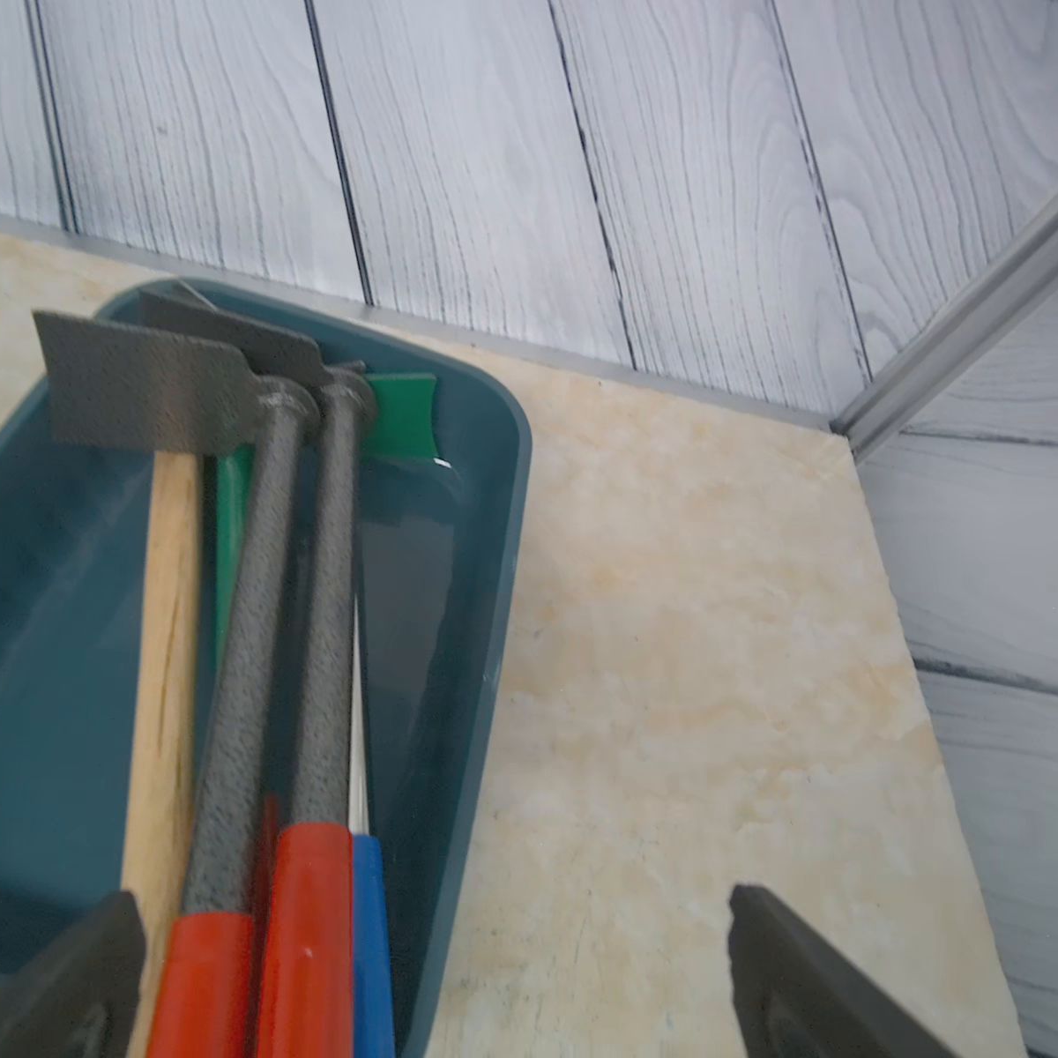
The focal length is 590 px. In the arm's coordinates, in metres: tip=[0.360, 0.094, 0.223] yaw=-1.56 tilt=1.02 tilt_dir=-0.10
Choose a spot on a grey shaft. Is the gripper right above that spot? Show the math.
Grey shaft: at (247, 594)
Going straight down, the gripper lands at: (381, 917)
Offset right in the image ≈ -0.061 m
Offset up in the image ≈ 0.105 m
Image right, in the arm's axes = (cos(yaw), sin(yaw)) = (cos(-1.56), sin(-1.56)) = (0.011, -1.000)
Image up, in the arm's axes = (-sin(yaw), cos(yaw)) = (1.000, 0.011)
Move = offset right × image right + offset up × image up = -0.061 × (0.011, -1.000) + 0.105 × (1.000, 0.011) = (0.104, 0.062) m
New position = tip + move = (0.360, 0.094) + (0.104, 0.062) = (0.464, 0.156) m
Length of the move = √(0.104² + 0.062²) = 0.121 m
Lined up (within 0.02 m)? 0.121 ≥ 0.02, so no
